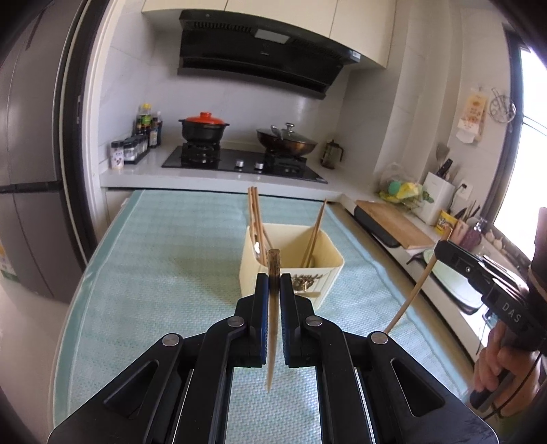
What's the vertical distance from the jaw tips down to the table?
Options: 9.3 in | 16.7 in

9.3 in

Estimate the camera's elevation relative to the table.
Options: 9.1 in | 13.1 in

13.1 in

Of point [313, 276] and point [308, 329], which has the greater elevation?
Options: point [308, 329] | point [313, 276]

point [308, 329]

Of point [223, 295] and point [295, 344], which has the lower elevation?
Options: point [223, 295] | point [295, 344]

point [223, 295]

